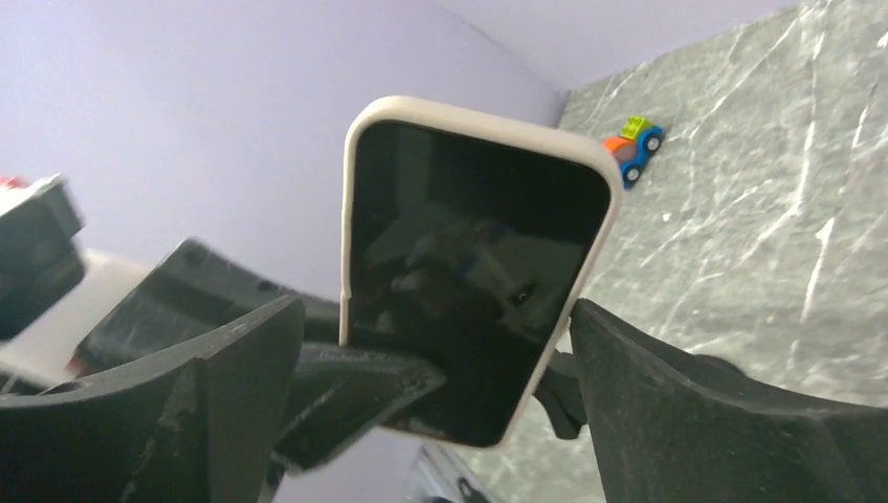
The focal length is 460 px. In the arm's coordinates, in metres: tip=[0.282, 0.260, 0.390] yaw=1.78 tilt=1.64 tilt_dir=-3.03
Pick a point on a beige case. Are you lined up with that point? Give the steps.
Beige case: at (420, 112)
Going straight down, the gripper lands at: (434, 306)
Offset right in the picture ~ 0.052 m, ignoring height (the point only appears left of the landing spot because of the viewpoint)
Offset up in the picture ~ 0.009 m
Picture right, in the arm's axes = (cos(yaw), sin(yaw)) = (cos(1.78), sin(1.78)) = (-0.208, 0.978)
Picture up, in the arm's axes = (-sin(yaw), cos(yaw)) = (-0.978, -0.208)
Move = offset right * picture right + offset up * picture up = 0.052 * (-0.208, 0.978) + 0.009 * (-0.978, -0.208) = (-0.020, 0.049) m
Goal = tip + move = (0.282, 0.260) + (-0.020, 0.049) = (0.262, 0.309) m
Distance to move = sqrt((-0.020)**2 + 0.049**2) = 0.053 m
Lined up (within 0.02 m)? 0.053 >= 0.02, so no
